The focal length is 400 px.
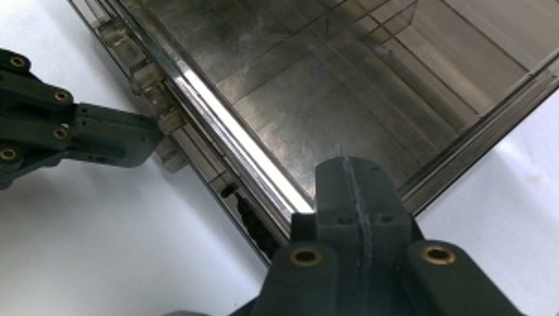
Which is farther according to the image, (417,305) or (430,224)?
(430,224)

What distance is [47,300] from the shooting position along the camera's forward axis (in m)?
0.212

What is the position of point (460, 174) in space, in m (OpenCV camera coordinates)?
(0.055, 0.005, 0.118)

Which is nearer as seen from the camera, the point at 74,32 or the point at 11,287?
the point at 11,287

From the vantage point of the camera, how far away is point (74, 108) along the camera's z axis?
19.7 cm

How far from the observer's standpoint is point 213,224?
0.722ft

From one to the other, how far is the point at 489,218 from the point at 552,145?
63 mm

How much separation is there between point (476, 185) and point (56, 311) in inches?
9.16

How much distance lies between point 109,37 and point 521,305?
22.7cm

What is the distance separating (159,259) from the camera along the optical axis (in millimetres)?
215

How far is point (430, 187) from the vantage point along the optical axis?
4.57 inches

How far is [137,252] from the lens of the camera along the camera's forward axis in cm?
21.7

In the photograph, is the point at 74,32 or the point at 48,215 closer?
the point at 48,215

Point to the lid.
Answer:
(355,48)

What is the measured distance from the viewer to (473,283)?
0.198 ft

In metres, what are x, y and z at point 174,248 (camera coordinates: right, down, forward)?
(-0.055, 0.048, 0.217)

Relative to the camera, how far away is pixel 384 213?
8.0 cm

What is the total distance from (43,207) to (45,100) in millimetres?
74
